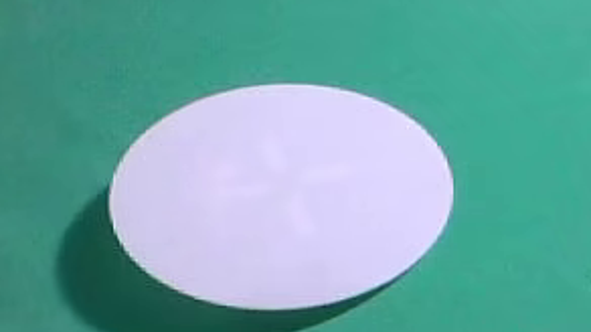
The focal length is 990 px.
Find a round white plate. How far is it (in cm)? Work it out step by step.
Pixel: (270, 197)
Endpoints: (110, 197), (452, 197)
Size in the image = 452 − 110 = 342 px
Physical size ≈ 11.8 cm
Depth = focal length × physical size / size in the image = 990 × 11.8 / 342 = 34.2 cm
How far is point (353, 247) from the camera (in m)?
0.327
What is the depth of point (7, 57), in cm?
45.2
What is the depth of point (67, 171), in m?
0.382
